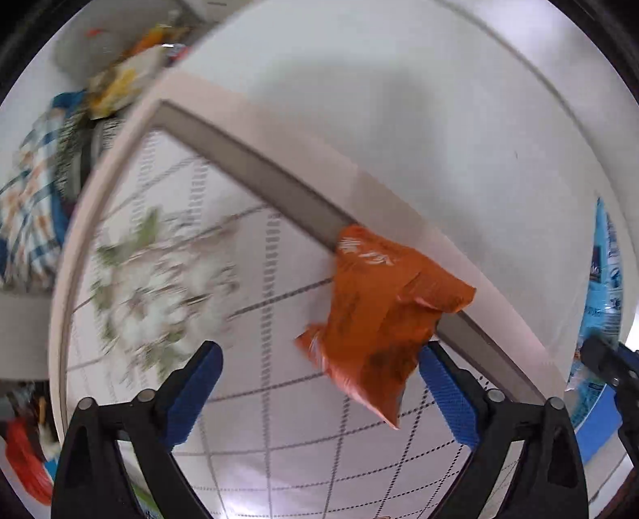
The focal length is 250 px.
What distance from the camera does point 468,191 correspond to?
0.441ft

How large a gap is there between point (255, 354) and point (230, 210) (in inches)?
3.51

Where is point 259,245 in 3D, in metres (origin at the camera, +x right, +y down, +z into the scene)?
(-0.035, -0.008, 0.141)

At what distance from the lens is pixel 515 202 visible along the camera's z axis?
13.3 centimetres

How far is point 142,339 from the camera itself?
0.479 ft

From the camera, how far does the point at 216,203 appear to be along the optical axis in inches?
5.57

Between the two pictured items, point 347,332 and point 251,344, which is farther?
point 251,344

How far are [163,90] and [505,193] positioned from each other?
0.901 feet

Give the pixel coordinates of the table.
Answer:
[277, 421]

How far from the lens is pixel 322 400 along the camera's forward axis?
0.461ft

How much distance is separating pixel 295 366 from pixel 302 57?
8.38 inches

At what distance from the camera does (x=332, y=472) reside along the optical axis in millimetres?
142

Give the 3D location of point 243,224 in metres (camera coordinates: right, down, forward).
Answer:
(-0.045, -0.021, 0.141)

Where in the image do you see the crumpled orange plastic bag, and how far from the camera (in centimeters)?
(379, 324), 9.5 centimeters

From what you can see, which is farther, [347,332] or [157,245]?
[157,245]

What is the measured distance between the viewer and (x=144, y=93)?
143mm

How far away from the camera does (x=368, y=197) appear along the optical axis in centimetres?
13.7

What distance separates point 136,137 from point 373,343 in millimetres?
223
